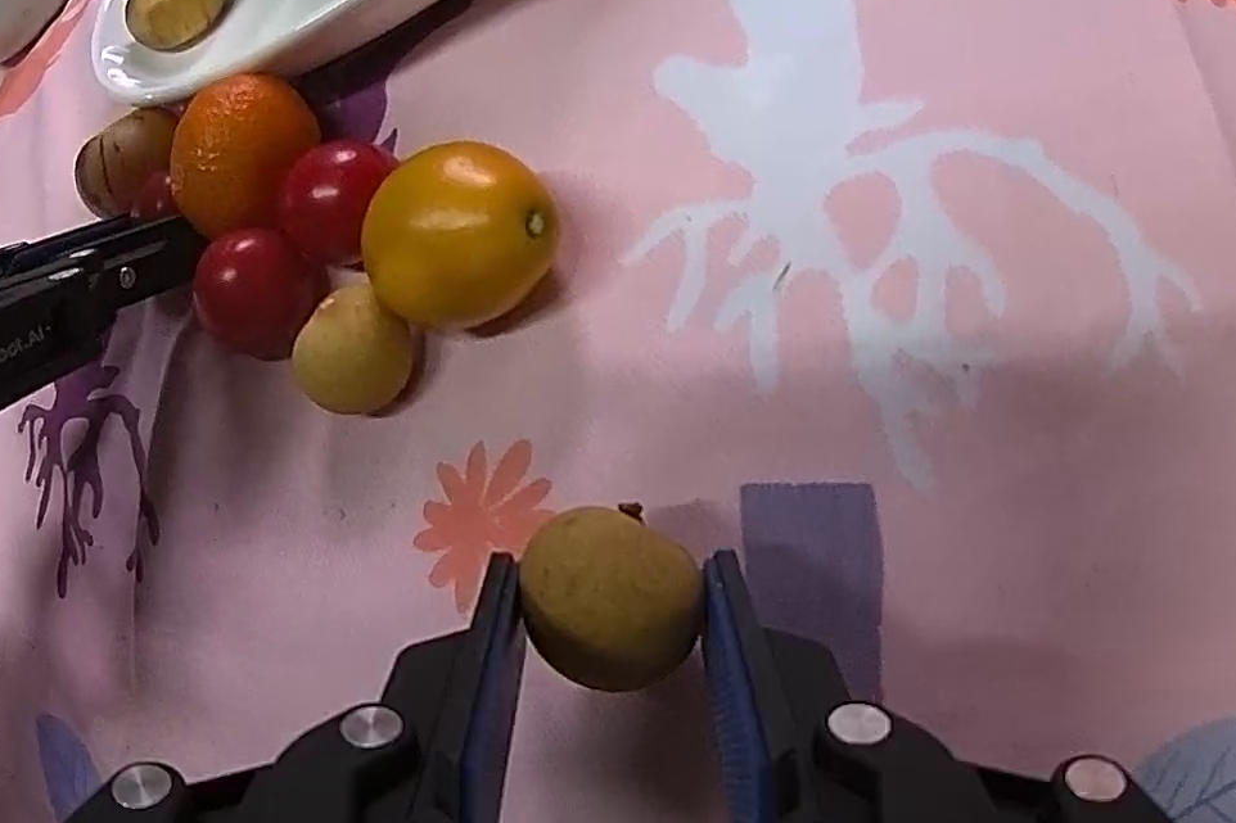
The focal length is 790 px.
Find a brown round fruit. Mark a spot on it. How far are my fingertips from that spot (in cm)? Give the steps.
Where the fingertips would meet: at (625, 597), depth ≈ 12.9 cm
Brown round fruit: at (613, 600), depth ≈ 10.7 cm
Forward = object depth - fingertip depth = 10.7 - 12.9 = -2.2 cm
Right of the fingertips ≈ -0.2 cm
Down from the fingertips ≈ -0.6 cm
Straight-line distance = √(forward² + right² + down²) = √((-2.2)² + (-0.2)² + (-0.6)²) = 2.3 cm
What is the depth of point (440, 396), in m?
0.17
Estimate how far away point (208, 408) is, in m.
0.19
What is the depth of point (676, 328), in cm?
15.0
